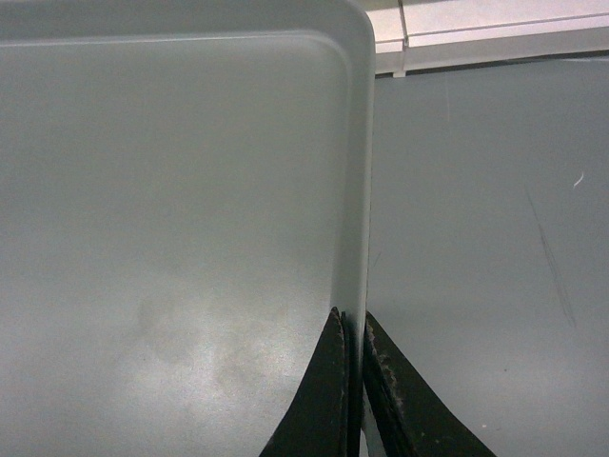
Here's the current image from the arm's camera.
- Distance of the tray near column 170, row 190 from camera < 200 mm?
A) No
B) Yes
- B
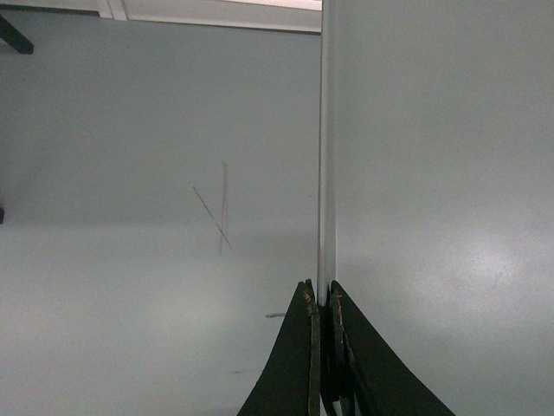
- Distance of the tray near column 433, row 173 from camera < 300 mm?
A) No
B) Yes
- B
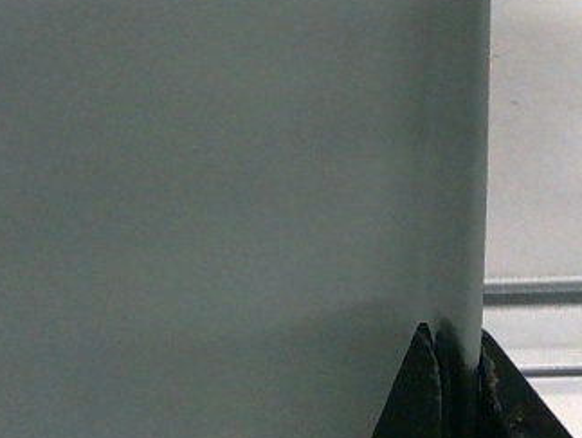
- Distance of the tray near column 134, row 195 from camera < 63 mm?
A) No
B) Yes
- A
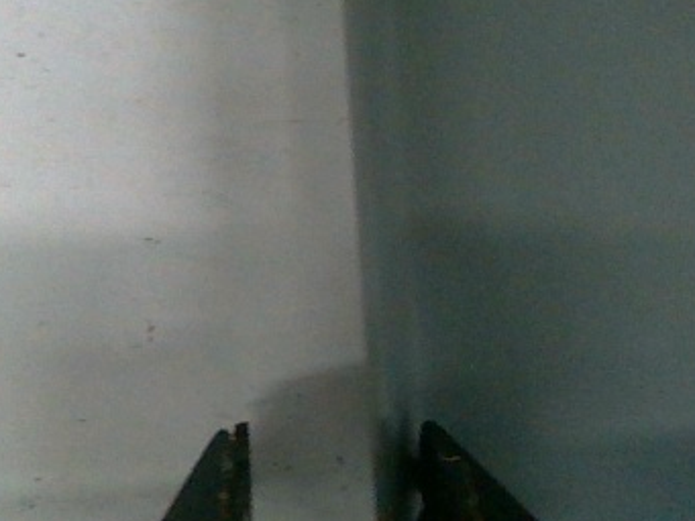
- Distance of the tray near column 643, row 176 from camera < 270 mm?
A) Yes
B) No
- A
